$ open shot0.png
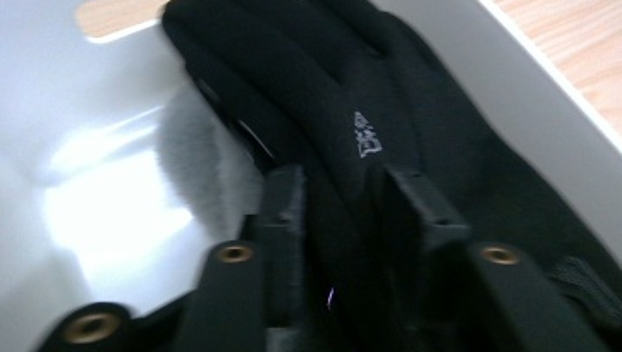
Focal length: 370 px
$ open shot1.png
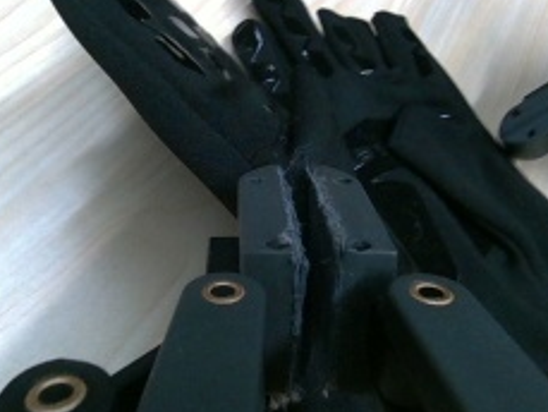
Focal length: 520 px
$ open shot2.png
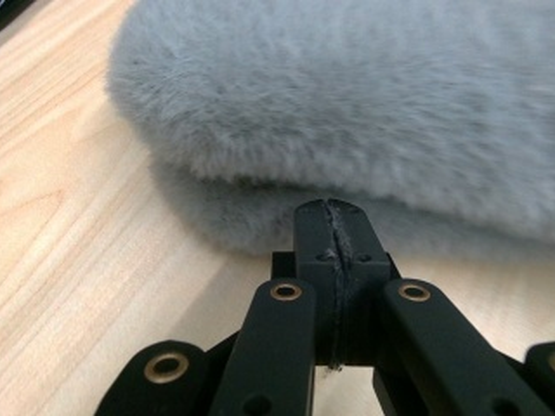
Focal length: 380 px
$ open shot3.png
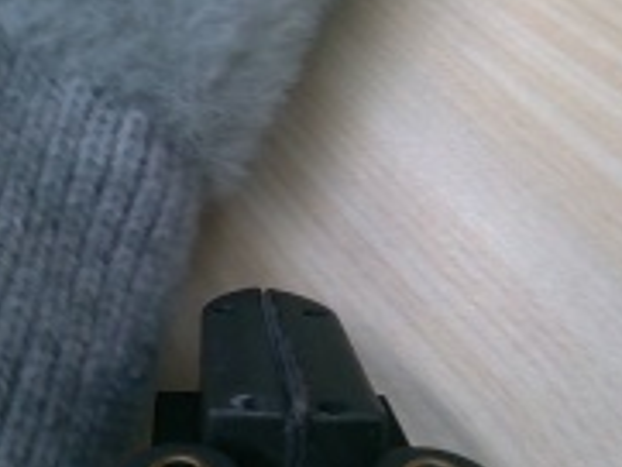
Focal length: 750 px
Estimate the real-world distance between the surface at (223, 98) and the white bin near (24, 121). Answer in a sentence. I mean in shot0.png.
A straight line from the surface at (223, 98) to the white bin near (24, 121) would be 11 centimetres long.

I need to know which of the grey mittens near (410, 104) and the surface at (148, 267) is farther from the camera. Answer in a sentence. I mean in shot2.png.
Of the grey mittens near (410, 104) and the surface at (148, 267), the one with the larger depth is the surface at (148, 267).

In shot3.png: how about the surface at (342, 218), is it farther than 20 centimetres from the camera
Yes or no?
No

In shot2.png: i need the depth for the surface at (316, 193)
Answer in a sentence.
The distance between the lens and the surface at (316, 193) is 11 centimetres.

